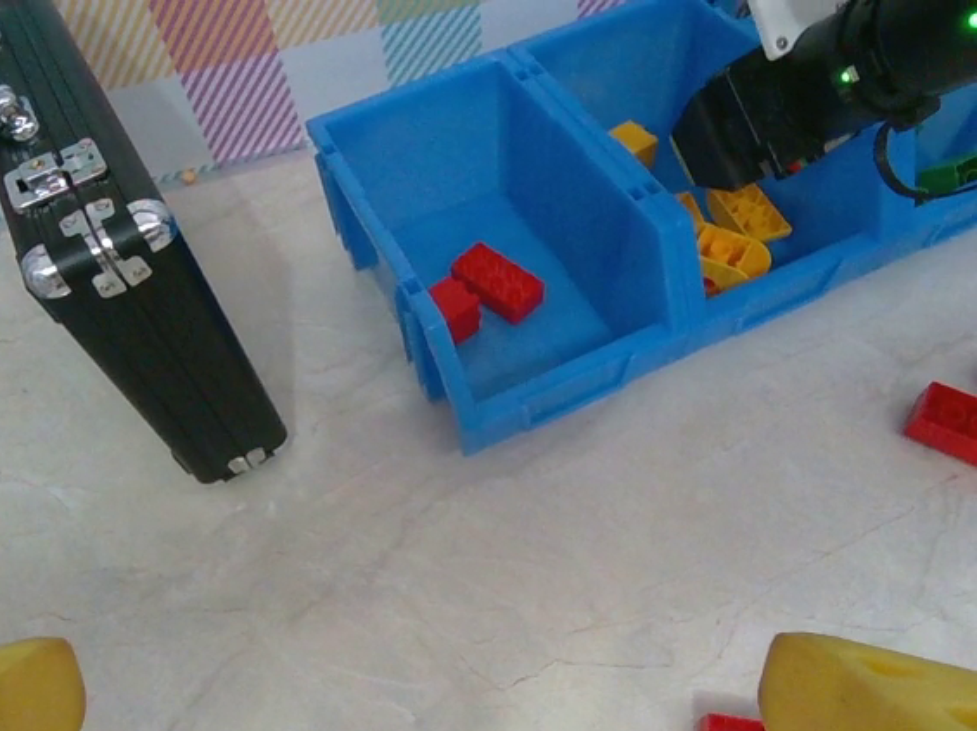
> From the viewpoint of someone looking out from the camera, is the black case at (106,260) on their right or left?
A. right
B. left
B
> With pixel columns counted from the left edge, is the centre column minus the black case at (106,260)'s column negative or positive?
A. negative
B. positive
B
